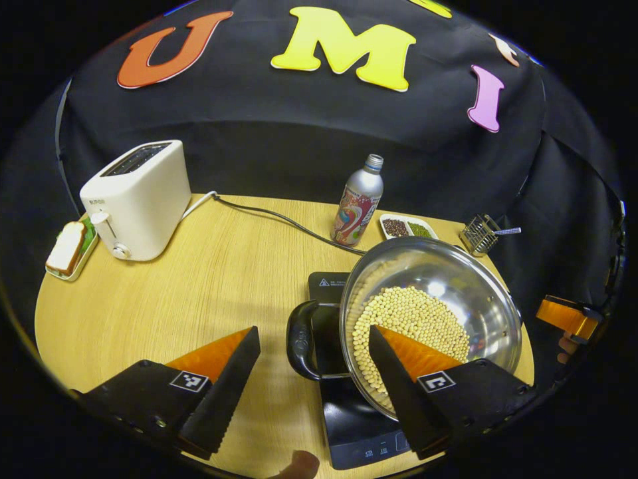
**Does the width of the metal bottle exceed 0.02 meters? True or false?**
true

**Along the viewing direction, how far away is the pot? Tell me briefly.**
0.234 meters, roughly.

**Can you tell me whether the cream toaster or the wooden table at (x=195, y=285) is closer to the camera? Answer in a sentence.**
The cream toaster is the nearer one.

